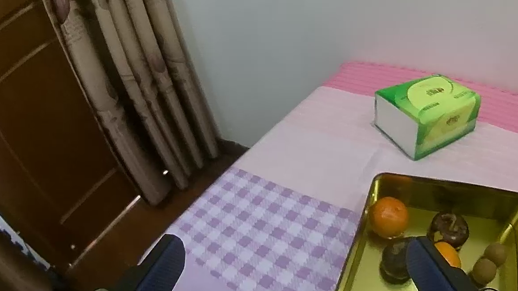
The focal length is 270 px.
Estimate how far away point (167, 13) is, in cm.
83.0
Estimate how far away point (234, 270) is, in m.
0.261
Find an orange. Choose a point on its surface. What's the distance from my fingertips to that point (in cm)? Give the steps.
Where the fingertips would meet: at (294, 228), depth ~ 13.1 cm
Orange: at (388, 213), depth ~ 24.4 cm
Forward = object depth - fingertip depth = 24.4 - 13.1 = 11.3 cm
Right of the fingertips ~ 8.8 cm
Down from the fingertips ~ 1.8 cm
Distance = sqrt(forward**2 + right**2 + down**2) = sqrt(11.3**2 + 8.8**2 + 1.8**2) = 14.4 cm
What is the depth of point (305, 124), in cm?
43.7
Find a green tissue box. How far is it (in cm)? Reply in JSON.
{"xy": [423, 115], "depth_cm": 30.4}
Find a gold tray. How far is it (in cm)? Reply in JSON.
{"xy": [497, 215], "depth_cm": 23.5}
